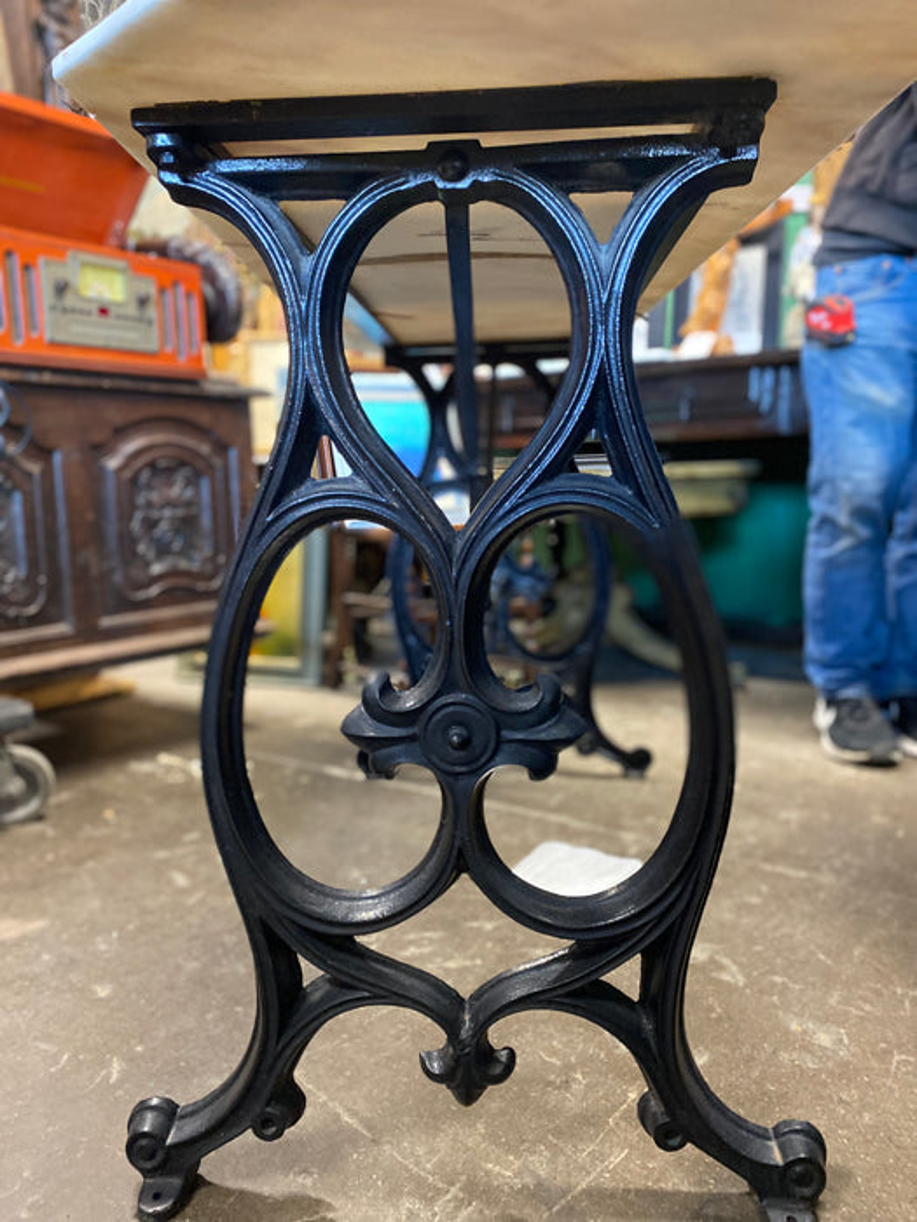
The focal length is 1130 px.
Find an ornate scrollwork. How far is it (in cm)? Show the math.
Position in the image: (461, 732)
Edge pixels: (343, 732), (584, 728)
Size in the image = sqrt((584 - 343)^2 + (732 - 728)^2) = 241 px
Real size: about 16.2 cm
Depth = focal length * real size / size in the image = 1130 * 16.2 / 241 = 76.0 cm
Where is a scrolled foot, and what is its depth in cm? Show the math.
Position in the image: (800, 1160)
Edge pixels: (795, 1121), (807, 1201)
Size in the image = sqrt((807 - 795)^2 + (1201 - 1121)^2) = 81 px
Real size: about 5.5 cm
Depth = focal length * real size / size in the image = 1130 * 5.5 / 81 = 76.7 cm
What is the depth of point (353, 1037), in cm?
98.9
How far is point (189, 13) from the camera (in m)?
0.616
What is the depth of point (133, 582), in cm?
182.6
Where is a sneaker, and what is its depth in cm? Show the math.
Position in the image: (856, 732)
Edge pixels: (816, 709), (916, 751)
Size in the image = sqrt((916 - 816)^2 + (751 - 709)^2) = 108 px
Real size: about 17.2 cm
Depth = focal length * real size / size in the image = 1130 * 17.2 / 108 = 180.0 cm
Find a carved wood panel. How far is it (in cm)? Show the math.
Position in the image: (165, 514)
Edge pixels: (149, 604), (180, 421)
Size in the image = sqrt((180 - 149)^2 + (604 - 421)^2) = 186 px
Real size: about 30.7 cm
Depth = focal length * real size / size in the image = 1130 * 30.7 / 186 = 186.5 cm
